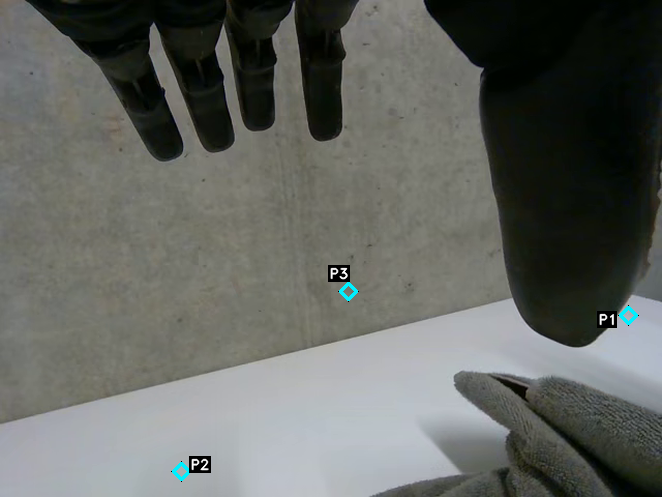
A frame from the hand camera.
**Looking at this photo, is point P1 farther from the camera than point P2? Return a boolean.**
true

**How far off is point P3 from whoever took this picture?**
It's roughly 75.1 centimeters from the lens.

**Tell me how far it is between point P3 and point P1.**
roughly 51.3 centimeters

